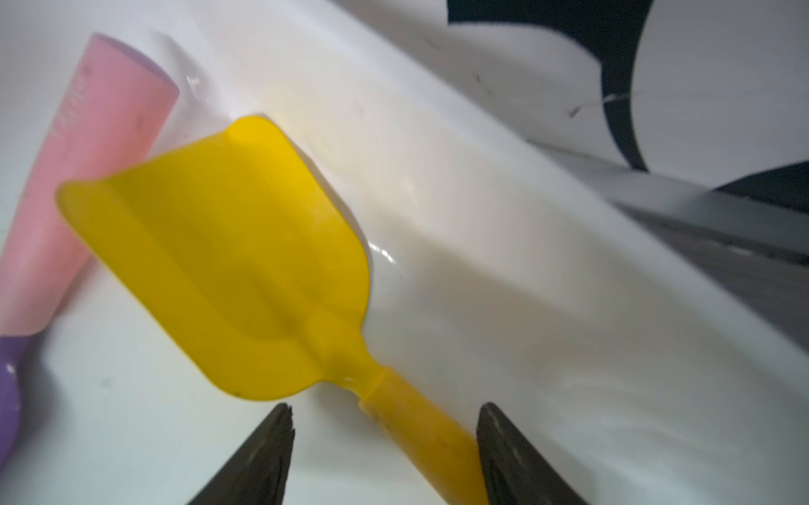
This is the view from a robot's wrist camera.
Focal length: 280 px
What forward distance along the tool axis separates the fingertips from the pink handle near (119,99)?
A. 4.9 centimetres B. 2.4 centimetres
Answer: A
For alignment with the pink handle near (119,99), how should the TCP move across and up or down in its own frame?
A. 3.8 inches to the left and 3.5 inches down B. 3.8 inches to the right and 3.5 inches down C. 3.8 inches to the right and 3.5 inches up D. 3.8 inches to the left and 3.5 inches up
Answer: D
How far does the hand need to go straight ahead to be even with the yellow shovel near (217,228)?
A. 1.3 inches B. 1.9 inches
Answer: A
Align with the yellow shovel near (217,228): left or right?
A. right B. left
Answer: B
